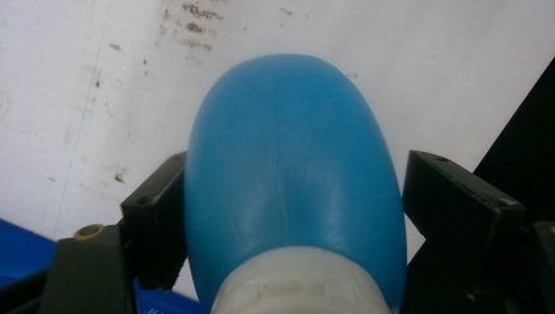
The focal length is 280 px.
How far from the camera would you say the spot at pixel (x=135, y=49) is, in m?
about 0.206 metres
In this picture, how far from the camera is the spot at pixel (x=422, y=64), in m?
about 0.202 metres
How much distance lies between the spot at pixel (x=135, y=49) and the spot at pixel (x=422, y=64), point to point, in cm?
about 20.8 centimetres
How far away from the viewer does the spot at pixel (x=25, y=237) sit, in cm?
about 24.4 centimetres
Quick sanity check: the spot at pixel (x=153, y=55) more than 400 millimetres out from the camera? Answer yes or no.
no
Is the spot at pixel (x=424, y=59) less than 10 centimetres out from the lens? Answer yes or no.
no
